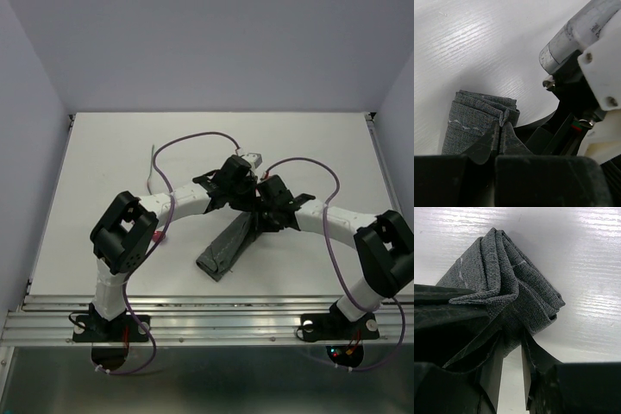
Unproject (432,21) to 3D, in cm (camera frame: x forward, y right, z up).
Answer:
(16.5, -8.6, 8.3)

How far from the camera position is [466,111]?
160 millimetres

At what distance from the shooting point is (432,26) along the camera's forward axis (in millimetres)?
166

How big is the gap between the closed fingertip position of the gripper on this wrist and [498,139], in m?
0.048

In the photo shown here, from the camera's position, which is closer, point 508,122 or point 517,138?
point 517,138

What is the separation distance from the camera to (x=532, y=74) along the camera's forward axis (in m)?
0.235

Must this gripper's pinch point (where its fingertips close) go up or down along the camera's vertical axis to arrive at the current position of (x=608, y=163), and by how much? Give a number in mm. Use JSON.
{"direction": "down", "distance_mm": 18}

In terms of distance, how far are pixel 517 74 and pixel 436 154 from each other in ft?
0.453

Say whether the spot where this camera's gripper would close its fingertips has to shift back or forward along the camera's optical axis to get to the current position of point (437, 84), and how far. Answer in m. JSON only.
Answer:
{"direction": "forward", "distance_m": 0.028}

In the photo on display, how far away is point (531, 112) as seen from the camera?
243mm

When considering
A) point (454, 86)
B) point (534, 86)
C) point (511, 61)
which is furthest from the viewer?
point (534, 86)

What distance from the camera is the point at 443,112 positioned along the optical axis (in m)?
0.183

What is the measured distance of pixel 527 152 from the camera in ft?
0.263

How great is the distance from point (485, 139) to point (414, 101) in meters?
0.115

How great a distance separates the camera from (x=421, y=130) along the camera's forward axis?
175mm

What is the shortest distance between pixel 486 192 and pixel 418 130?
147 mm

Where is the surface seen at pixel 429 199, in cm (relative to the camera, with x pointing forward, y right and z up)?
(2.8, -1.5, -1.7)

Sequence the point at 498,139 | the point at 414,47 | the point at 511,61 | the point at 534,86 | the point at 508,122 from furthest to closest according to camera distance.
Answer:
1. the point at 534,86
2. the point at 511,61
3. the point at 414,47
4. the point at 508,122
5. the point at 498,139

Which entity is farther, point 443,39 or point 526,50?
point 526,50

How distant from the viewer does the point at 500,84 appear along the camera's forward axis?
0.213 meters

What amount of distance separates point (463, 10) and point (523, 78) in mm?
107

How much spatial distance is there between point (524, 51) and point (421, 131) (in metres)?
0.157

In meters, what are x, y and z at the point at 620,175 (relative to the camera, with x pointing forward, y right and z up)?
(0.100, 0.060, -0.042)

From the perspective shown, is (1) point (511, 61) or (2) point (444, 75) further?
(1) point (511, 61)

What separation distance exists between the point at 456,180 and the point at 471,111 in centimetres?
12.9

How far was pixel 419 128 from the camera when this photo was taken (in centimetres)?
17.4

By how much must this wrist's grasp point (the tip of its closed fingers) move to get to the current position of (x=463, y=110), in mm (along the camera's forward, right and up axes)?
(13, -40, 11)
